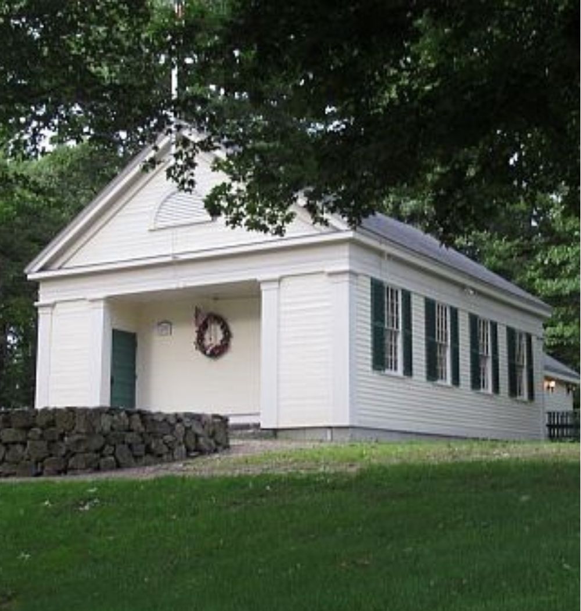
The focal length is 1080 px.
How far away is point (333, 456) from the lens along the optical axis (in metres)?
13.8

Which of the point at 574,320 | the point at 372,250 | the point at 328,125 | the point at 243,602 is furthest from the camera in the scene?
the point at 574,320

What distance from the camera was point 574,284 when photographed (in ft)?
97.3

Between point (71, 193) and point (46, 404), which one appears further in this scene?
point (71, 193)

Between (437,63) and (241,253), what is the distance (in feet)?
33.6

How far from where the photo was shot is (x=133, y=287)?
21594 mm

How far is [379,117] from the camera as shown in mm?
9969

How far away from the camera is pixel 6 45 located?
29.7ft

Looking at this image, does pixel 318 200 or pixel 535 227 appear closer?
pixel 318 200

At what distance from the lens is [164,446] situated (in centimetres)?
1560

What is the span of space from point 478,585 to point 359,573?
0.91m

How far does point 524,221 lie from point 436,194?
89.8 feet

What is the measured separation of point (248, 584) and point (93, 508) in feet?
13.0

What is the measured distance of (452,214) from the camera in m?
11.2

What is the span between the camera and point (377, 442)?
17.6 m

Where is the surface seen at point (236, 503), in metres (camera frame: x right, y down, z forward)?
(-0.51, 1.87, 10.22)

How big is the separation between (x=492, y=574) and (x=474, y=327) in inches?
679

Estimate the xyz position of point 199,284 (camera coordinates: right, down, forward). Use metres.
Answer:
(-1.75, -0.40, 20.84)

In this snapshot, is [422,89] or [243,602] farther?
[422,89]

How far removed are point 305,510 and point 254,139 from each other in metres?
3.90

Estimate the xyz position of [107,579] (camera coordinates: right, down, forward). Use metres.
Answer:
(-1.32, 1.97, 7.79)

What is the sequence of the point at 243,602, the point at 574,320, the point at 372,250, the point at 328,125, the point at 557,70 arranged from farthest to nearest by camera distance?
the point at 574,320 → the point at 372,250 → the point at 328,125 → the point at 557,70 → the point at 243,602

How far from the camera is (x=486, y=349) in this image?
24.3 metres
